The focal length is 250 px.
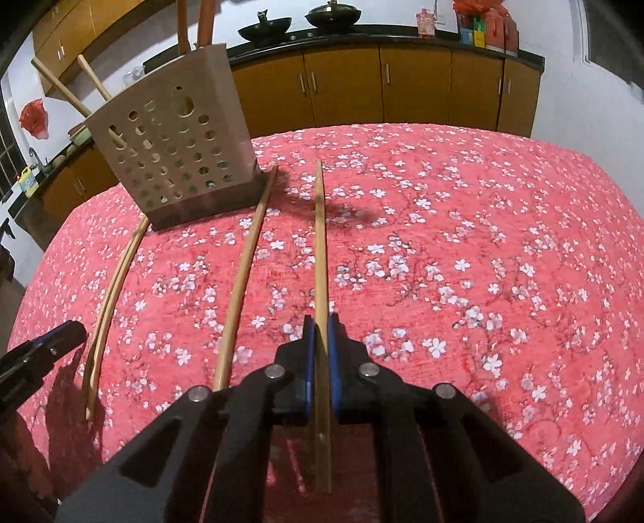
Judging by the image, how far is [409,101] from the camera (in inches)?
42.17

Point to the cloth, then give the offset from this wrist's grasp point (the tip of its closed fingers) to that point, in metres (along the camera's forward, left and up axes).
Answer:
(462, 250), offset (0.020, -0.095, 0.045)

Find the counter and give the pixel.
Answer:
[362,31]

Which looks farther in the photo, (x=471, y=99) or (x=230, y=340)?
(x=471, y=99)

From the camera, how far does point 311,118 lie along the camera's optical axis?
3.777 ft

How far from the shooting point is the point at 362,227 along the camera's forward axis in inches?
6.86

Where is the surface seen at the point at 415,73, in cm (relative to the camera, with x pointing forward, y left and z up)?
(93.3, -49.2, 98.2)

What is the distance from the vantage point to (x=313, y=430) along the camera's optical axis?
3.81 inches

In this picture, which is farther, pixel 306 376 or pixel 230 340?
pixel 230 340

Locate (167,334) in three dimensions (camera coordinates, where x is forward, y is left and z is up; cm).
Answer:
(13.8, 10.3, -4.8)

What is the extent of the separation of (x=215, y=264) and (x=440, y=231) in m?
0.165

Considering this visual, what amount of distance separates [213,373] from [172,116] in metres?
0.176

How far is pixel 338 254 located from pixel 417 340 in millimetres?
74

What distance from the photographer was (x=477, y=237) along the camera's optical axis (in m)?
0.153

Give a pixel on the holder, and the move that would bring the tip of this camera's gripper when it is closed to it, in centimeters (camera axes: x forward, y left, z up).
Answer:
(173, 148), offset (2.6, 11.7, 12.6)

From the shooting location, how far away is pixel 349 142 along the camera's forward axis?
10.38 inches

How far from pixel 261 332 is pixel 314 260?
2.24 inches

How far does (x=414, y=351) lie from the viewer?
4.49 inches

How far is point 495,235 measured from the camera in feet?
0.498
